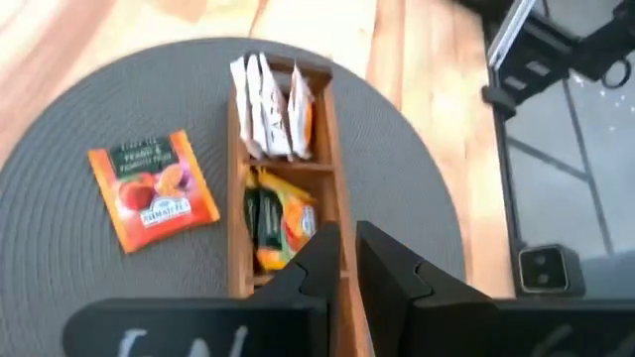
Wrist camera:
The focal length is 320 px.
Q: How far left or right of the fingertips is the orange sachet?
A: The horizontal offset in the image from the tool tip to the orange sachet is 127 mm left.
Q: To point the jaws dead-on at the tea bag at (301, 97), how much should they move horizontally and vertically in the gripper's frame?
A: The in-plane displacement between the gripper axis and the tea bag at (301, 97) amounts to 24 mm left and 33 mm up.
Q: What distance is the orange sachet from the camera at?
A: From the viewpoint of this photo, the orange sachet is 226 mm away.
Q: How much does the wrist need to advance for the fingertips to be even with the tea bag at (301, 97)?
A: Only counting the approach direction, the tea bag at (301, 97) is forward of the fingertip plane by 142 mm.
